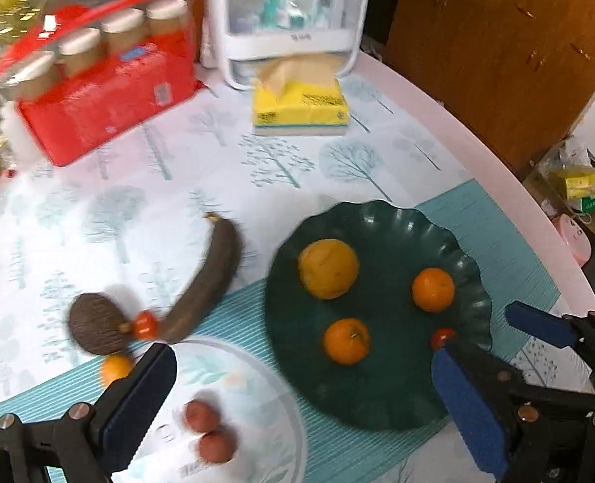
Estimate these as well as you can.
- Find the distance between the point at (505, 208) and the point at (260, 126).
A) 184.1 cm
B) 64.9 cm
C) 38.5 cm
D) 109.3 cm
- C
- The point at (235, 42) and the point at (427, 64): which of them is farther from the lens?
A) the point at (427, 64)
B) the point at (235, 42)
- A
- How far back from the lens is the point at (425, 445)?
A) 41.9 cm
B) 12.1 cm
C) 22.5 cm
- C
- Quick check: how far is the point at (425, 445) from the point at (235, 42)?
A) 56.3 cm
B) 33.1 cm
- A
